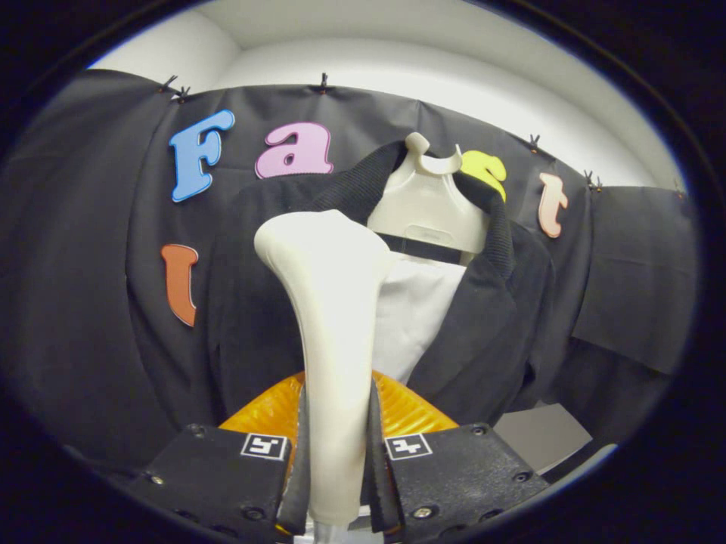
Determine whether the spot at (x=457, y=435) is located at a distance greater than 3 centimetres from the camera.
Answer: yep
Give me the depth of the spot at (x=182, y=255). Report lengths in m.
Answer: 0.328 metres, roughly.
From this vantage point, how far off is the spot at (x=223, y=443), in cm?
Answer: I'd say 5.1 centimetres.
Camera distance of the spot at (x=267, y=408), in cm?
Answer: 8.6 centimetres from the camera.
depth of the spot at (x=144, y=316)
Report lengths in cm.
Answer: 29.7 centimetres or so.
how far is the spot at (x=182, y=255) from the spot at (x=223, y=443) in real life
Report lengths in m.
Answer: Approximately 0.387 metres.
